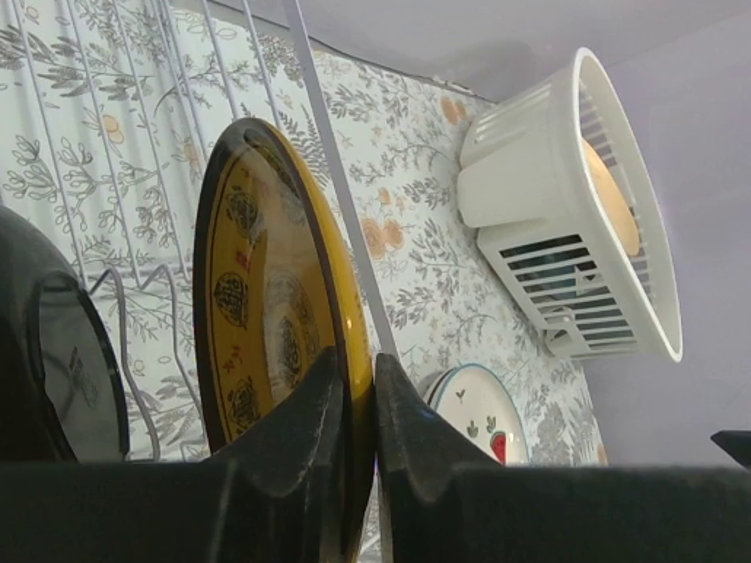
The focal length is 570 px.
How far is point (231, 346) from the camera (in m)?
0.228
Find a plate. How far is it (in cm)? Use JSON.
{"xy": [276, 290], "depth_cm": 20.2}
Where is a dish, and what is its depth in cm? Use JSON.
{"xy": [16, 368], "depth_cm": 17.2}
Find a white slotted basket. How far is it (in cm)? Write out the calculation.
Location: (600, 301)
Opposite edges: (517, 97), (616, 353)
Size in pixels = sqrt((616 - 517)^2 + (353 - 97)^2) = 274 px
Physical size ≈ 35.0 cm
Distance from the camera = focal length * physical size / size in pixels = 570 * 35.0 / 274 = 72.8 cm
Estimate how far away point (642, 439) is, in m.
0.935
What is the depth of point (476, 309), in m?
0.663
